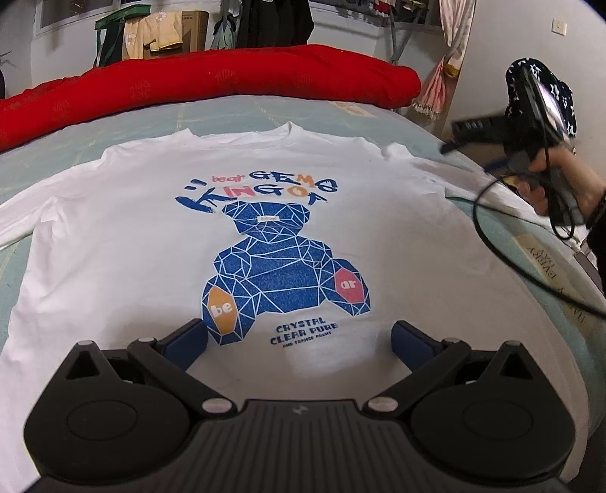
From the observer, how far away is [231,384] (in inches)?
4.62

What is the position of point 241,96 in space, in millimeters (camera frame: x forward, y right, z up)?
(563, -134, 361)

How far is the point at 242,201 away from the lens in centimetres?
22.5

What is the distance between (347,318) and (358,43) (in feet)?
9.023

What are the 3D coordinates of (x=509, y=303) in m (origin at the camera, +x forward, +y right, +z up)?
(0.184, 0.173, -0.040)

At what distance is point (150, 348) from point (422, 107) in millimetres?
2141

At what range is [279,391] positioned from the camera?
0.118 m

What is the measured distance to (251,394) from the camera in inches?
4.53

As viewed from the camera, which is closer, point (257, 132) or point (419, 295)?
point (419, 295)

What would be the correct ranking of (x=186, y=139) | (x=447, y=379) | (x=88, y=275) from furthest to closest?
(x=186, y=139), (x=88, y=275), (x=447, y=379)

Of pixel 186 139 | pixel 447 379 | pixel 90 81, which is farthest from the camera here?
pixel 90 81

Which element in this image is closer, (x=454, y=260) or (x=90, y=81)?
(x=454, y=260)

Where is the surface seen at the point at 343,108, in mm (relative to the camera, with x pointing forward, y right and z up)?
(597, 102, 345)

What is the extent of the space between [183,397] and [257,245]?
0.133 meters

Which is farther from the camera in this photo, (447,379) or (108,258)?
(108,258)

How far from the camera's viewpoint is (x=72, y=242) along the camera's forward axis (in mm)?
164

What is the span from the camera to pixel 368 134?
46.0cm

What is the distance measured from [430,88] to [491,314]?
78.61 inches

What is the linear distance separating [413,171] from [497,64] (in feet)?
4.896

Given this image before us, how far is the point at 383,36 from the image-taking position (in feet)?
6.311

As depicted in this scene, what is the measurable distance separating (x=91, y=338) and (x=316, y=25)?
2.635m

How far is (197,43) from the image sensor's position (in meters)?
1.261

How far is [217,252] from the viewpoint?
0.583 feet
